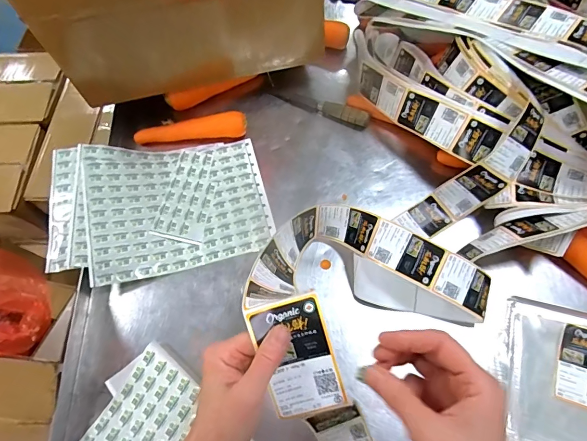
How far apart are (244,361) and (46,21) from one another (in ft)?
1.743

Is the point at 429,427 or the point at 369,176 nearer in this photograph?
the point at 429,427

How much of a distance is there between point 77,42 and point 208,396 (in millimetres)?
651

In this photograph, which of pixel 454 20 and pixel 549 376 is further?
pixel 454 20

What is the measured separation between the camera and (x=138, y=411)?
0.516 metres

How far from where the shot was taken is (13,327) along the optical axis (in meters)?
0.460

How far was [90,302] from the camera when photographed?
0.580 meters

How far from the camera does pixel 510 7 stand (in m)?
0.597

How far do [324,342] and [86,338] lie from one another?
0.425m

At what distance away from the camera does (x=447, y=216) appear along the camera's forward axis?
61.7cm

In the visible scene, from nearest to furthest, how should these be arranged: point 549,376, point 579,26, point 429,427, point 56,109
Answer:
point 429,427, point 549,376, point 579,26, point 56,109

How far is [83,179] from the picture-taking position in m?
0.604

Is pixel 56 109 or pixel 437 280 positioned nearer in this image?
pixel 437 280

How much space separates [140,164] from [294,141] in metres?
0.273

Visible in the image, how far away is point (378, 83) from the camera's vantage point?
624 millimetres

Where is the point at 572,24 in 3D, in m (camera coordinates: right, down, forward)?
(0.415, -0.291, 0.559)

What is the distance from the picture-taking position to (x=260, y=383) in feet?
0.959

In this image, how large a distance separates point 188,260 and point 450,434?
45.7 centimetres

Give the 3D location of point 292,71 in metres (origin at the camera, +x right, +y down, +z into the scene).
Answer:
(-0.001, -0.289, 0.729)

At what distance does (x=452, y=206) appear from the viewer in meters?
0.612

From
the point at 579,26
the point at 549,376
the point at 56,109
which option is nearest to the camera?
the point at 549,376

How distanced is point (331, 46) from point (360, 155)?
23.2 cm

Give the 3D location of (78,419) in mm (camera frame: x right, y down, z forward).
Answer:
(-297, 274, 520)
